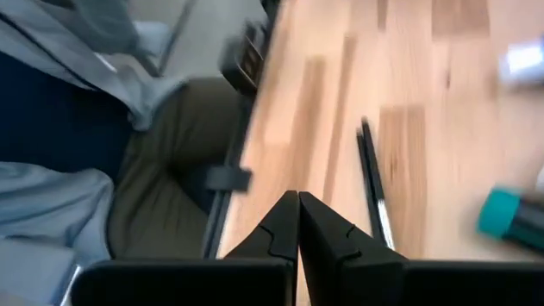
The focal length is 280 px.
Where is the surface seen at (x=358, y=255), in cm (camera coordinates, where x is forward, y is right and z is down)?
(6.0, 1.9, 2.2)

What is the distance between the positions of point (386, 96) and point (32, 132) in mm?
593

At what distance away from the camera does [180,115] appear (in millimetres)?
648

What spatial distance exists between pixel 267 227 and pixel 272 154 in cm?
22.2

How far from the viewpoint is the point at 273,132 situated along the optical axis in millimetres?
307

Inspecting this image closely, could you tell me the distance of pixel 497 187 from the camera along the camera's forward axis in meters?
0.20

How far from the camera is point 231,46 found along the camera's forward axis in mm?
312

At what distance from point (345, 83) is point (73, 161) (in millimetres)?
566

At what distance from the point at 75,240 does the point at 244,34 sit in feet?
1.92

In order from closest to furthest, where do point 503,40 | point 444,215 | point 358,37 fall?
point 444,215 → point 503,40 → point 358,37

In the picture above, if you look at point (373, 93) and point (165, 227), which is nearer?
point (373, 93)

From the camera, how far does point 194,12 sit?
2100mm

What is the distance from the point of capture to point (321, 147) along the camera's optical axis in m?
0.27

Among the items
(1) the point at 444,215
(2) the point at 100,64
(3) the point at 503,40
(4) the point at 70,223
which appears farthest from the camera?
(4) the point at 70,223

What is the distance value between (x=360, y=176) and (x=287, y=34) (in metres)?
0.22

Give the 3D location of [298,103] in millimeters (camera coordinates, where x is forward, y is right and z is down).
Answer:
(308, 29, -54)

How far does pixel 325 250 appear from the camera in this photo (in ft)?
0.23

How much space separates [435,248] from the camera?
200 millimetres

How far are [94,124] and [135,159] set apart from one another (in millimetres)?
113

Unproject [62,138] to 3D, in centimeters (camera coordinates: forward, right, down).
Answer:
(54.3, -40.8, -2.9)

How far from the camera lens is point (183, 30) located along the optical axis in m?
2.06

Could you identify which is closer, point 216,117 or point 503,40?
point 503,40

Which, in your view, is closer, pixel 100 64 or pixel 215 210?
pixel 215 210
